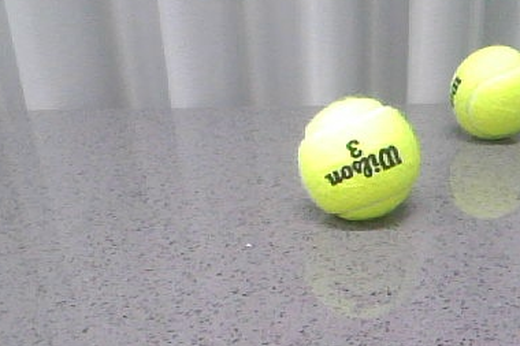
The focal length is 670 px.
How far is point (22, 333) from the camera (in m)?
0.29
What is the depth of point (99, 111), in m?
0.67
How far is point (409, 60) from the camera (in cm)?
64.0
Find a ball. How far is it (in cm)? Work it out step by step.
Location: (359, 155)
Edge pixels: (359, 97), (359, 219)
Span in the image = 219 - 97 = 122 px
Actual span ≈ 6.8 cm
Distance from the camera = focal length × actual span / span in the image = 670 × 6.8 / 122 = 37.3 cm
